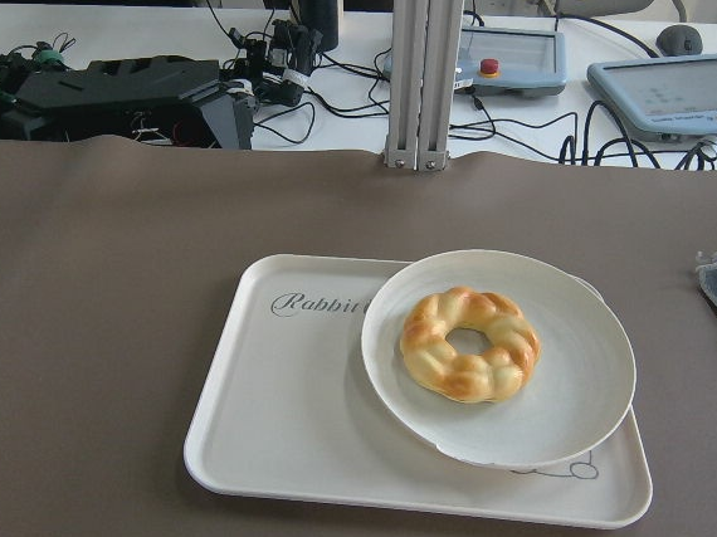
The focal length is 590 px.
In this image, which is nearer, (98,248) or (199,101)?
(98,248)

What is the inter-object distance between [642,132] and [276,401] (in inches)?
28.34

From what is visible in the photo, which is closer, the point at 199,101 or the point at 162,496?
the point at 162,496

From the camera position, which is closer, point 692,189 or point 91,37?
point 692,189

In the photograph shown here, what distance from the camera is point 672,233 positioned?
0.564 m

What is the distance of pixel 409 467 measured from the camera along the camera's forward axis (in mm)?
389

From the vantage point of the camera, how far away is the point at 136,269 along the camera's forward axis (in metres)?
0.529

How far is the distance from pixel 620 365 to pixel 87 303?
43.2 centimetres

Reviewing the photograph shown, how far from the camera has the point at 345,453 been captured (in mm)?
397

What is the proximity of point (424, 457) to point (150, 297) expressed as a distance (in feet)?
0.886

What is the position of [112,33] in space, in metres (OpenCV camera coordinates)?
(-0.487, -0.466, 1.173)

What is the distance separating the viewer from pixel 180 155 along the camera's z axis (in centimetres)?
66.2

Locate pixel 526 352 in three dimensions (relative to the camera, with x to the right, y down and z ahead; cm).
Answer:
(12.2, 6.1, 42.3)

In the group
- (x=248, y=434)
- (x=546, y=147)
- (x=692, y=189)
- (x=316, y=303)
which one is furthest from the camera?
(x=546, y=147)

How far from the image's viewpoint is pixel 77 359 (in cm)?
45.7

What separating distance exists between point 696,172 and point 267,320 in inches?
19.37

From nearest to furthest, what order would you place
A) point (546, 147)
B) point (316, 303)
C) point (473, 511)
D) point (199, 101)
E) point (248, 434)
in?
point (473, 511), point (248, 434), point (316, 303), point (199, 101), point (546, 147)

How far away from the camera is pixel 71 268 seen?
0.530 metres

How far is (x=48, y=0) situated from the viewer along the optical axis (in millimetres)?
1481

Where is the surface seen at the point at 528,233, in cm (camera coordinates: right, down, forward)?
(16.5, -3.4, 56.5)

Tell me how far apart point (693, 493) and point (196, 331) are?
378 mm

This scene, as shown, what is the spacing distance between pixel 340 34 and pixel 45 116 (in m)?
0.633

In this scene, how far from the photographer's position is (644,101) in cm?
91.4
